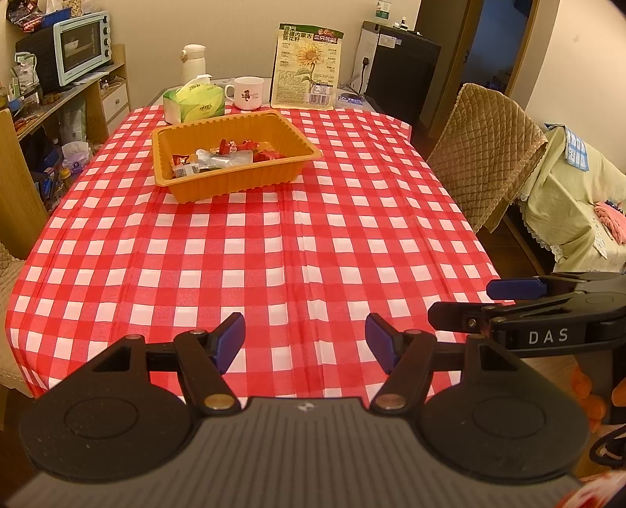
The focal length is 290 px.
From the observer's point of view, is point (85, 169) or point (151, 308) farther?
point (85, 169)

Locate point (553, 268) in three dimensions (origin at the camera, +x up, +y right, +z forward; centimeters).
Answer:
(-14.4, 168.5, 144.0)

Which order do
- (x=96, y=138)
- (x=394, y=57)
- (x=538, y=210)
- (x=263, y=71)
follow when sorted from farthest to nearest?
(x=538, y=210) → (x=263, y=71) → (x=96, y=138) → (x=394, y=57)

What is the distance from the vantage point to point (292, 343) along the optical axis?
0.312 metres

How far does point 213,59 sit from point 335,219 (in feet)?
4.203

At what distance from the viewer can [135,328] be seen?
0.957 ft

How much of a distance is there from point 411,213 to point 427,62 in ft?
3.195

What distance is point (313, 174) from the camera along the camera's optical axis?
1.801 feet

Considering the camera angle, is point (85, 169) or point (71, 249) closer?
point (71, 249)

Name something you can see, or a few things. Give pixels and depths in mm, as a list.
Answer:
- white mug [247,93]: 699 mm
- green tissue pack [194,102]: 603 mm
- snacks [223,156]: 504 mm
- tall sunflower-seed bag [307,67]: 731 mm
- red-checked tablecloth [274,254]: 401 mm
- orange tray [235,184]: 464 mm

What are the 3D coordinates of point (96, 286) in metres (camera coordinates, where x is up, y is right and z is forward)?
(-0.053, -0.282, 0.318)

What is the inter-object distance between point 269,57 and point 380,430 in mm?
1567

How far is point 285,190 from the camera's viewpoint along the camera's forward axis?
1.637 ft

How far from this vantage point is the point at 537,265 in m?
1.556

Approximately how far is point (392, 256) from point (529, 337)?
13.10 inches

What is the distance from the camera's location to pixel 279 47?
686 millimetres

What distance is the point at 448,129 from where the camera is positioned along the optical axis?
3.327 ft

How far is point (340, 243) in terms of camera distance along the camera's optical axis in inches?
16.98
